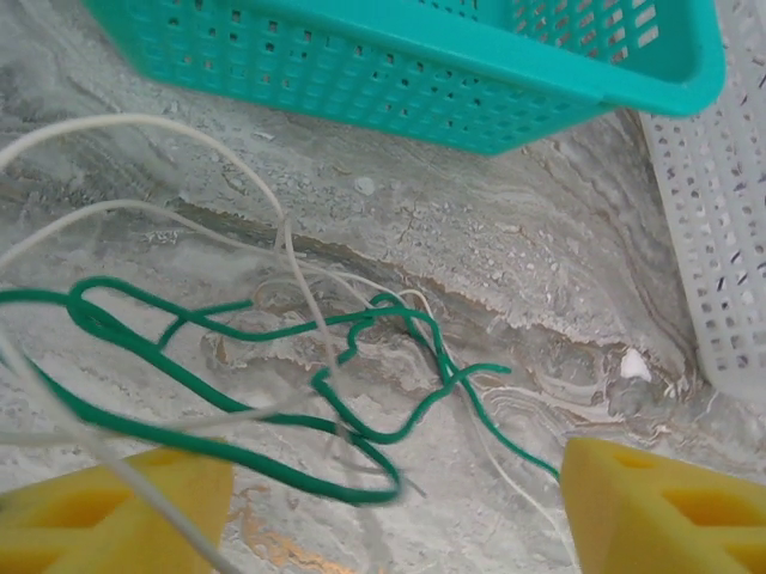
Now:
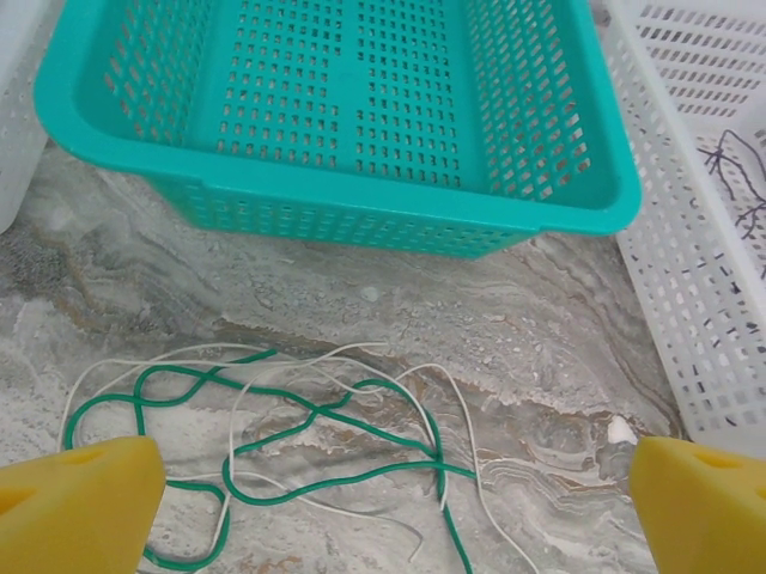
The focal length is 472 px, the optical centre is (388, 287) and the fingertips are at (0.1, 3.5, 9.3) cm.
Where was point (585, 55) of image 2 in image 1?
out of view
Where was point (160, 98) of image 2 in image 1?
out of view
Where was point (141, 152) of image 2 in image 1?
out of view
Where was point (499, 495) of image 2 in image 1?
[499, 427]
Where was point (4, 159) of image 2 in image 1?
out of view
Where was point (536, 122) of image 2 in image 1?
out of view
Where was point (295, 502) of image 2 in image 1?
[263, 424]
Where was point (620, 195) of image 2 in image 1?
[700, 69]
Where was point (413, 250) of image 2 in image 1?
[420, 137]
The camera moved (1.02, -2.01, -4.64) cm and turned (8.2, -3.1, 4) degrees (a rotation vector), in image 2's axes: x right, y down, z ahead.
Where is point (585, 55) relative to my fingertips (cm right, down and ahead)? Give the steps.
Same point in image 1: out of view, so can't triangulate
Depth ≈ 26.6 cm
Right of the camera ≈ 11.3 cm
Down from the camera ≈ -13.3 cm
Offset = (right, down, depth) - fingertips = (11.3, -13.3, 26.6) - (0.1, 3.5, 9.3) = (11.2, -16.8, 17.3) cm
Would closing now pinch that exact spot? no
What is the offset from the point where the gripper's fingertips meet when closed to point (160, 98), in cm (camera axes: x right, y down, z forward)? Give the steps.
Same point in image 1: out of view, so can't triangulate
Depth ≈ 25.0 cm
Right of the camera ≈ -12.2 cm
Down from the camera ≈ -10.2 cm
Offset = (right, down, depth) - fingertips = (-12.2, -10.2, 25.0) - (0.1, 3.5, 9.3) = (-12.3, -13.7, 15.7) cm
Would closing now pinch that exact spot? no
